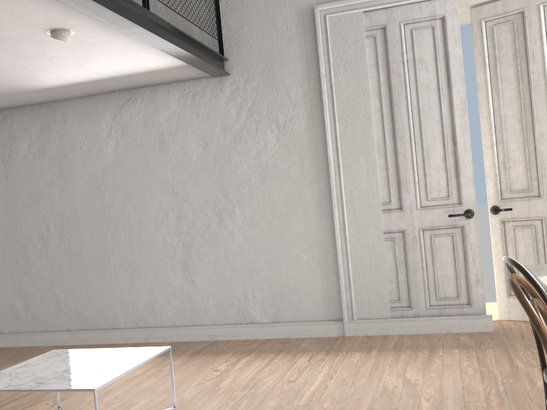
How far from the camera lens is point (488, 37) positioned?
17.6ft

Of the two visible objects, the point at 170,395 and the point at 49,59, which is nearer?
the point at 170,395

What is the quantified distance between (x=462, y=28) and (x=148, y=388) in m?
42.4

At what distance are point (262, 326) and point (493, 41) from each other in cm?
327

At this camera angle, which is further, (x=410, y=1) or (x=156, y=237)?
(x=156, y=237)

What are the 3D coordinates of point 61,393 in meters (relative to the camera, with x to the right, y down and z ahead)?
(-1.53, 1.36, 4.36)

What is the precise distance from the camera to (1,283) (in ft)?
20.8

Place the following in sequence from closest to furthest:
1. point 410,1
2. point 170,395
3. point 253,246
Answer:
point 170,395 < point 410,1 < point 253,246

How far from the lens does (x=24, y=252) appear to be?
6.27 meters

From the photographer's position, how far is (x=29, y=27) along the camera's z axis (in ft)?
12.5

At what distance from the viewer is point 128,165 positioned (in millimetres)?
5920

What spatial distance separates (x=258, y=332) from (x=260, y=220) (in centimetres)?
103

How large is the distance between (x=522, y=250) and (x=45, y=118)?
4741 mm

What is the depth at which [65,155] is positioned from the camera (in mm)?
6109

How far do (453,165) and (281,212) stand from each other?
1553 millimetres

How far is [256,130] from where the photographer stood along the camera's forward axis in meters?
5.56

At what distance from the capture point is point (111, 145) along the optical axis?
19.6 feet

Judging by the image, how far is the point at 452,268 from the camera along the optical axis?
5.15 meters

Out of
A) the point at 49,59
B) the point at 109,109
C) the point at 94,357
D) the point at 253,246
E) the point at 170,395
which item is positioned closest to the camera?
the point at 94,357

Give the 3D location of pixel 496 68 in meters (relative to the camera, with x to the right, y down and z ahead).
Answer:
(1.96, -1.20, 5.32)

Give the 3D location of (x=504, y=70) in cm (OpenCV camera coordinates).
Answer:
(201, -118, 529)

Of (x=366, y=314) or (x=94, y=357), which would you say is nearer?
(x=94, y=357)

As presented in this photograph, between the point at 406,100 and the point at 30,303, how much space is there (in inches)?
167
